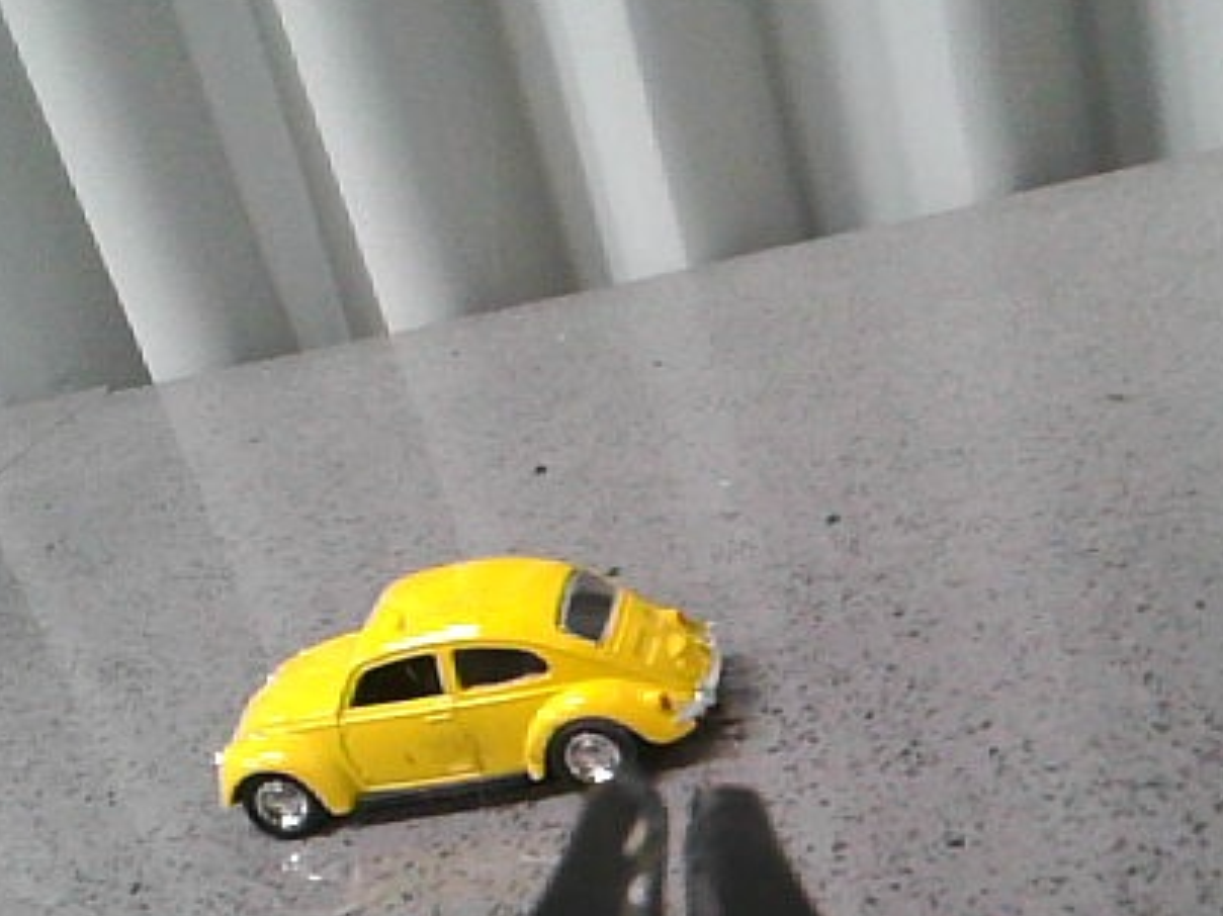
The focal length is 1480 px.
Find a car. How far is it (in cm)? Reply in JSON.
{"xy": [490, 668], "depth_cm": 29.5}
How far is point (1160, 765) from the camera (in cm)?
26.1
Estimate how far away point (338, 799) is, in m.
0.307
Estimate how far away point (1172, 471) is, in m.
0.361
